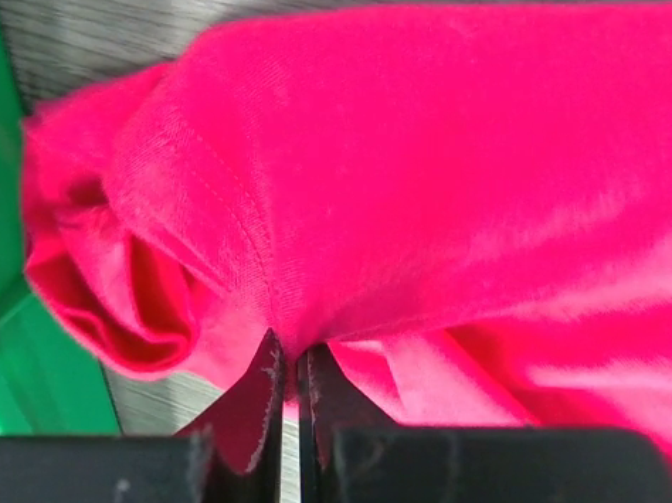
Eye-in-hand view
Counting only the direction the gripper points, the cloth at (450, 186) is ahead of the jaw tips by 0.016 m.
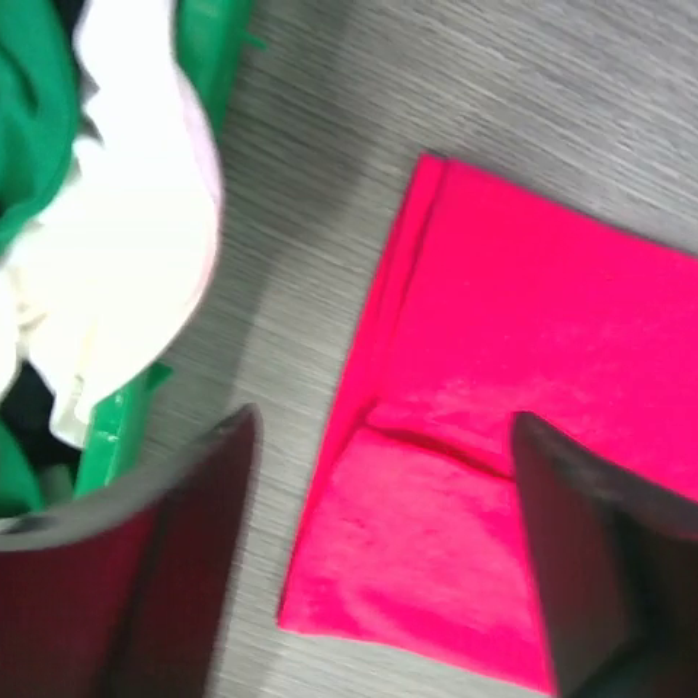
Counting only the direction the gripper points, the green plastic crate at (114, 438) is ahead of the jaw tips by 0.012 m.
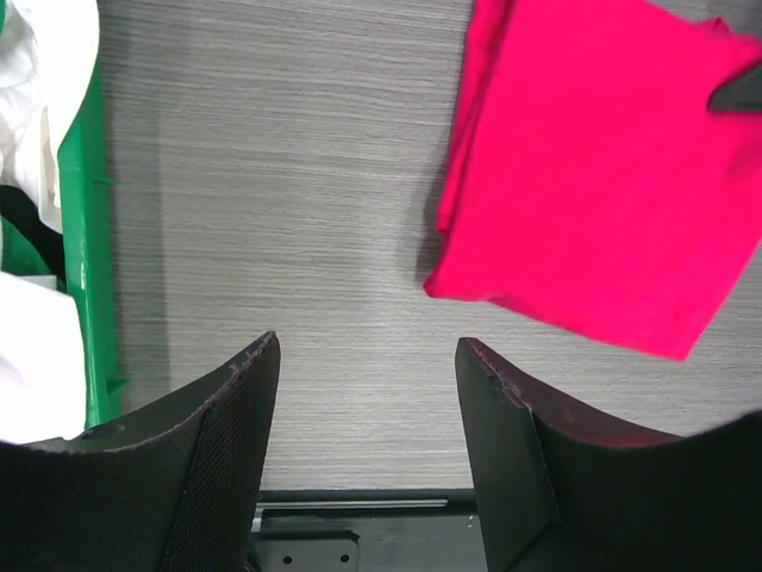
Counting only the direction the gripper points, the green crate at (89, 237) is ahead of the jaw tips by 0.092 m.
